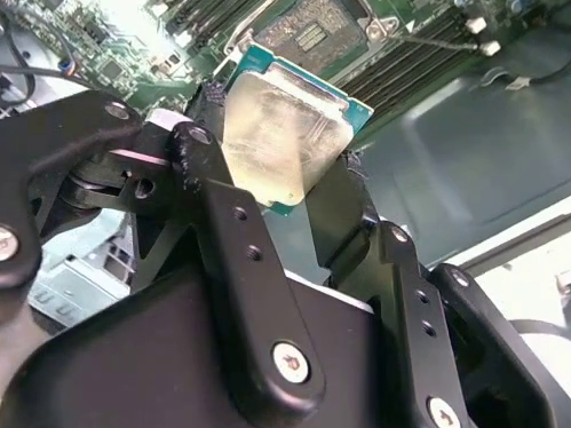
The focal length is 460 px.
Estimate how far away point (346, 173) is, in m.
0.14
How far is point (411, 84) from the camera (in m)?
0.32
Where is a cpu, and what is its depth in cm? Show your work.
Position in the image: (287, 137)
Edge pixels: (224, 102), (331, 164)
Apparent span = sqrt((331 - 224)^2 + (164 - 102)^2) = 124 px
True span ≈ 4.1 cm
Depth = focal length * true span / apparent span = 460 * 4.1 / 124 = 15.2 cm
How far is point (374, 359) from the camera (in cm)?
8.0
